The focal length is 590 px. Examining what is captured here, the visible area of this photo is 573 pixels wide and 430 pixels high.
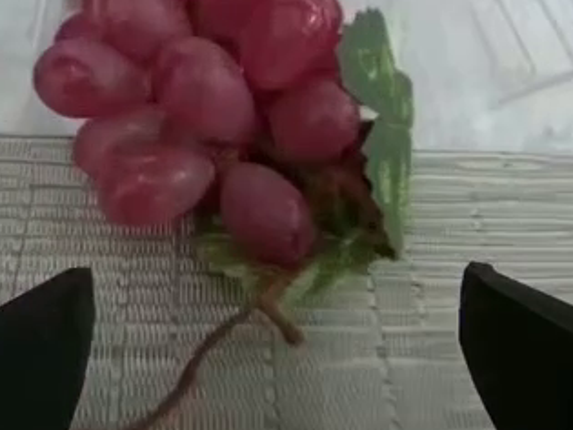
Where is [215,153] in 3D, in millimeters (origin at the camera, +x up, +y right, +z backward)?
(12, -14, -117)

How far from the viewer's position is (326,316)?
0.125 m

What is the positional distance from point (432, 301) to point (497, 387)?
1.40 inches

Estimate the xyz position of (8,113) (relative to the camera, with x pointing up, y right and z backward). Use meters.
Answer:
(0.025, -0.068, -0.139)

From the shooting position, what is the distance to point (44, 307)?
3.33 inches

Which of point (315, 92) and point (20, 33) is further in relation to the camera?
point (20, 33)

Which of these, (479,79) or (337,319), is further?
(479,79)

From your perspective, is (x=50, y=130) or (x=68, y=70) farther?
(x=50, y=130)

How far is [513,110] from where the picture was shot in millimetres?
172

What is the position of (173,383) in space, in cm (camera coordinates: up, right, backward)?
(-3.2, -2.1, -11.1)

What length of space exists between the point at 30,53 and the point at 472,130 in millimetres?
120

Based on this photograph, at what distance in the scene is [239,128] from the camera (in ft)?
0.383

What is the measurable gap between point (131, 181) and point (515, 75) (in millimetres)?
126

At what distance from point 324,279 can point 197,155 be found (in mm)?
37

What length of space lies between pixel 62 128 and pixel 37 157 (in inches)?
0.41

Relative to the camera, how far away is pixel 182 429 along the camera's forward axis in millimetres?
107

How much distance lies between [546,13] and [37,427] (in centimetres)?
19.5

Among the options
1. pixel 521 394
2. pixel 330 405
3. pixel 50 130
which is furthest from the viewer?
pixel 50 130

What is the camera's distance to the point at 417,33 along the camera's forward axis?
0.184 metres

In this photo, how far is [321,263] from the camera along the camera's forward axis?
12.4 centimetres

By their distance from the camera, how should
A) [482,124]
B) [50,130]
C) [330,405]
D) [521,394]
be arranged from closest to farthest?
[521,394]
[330,405]
[50,130]
[482,124]

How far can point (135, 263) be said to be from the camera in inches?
4.86

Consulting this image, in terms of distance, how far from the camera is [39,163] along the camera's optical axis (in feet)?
0.435
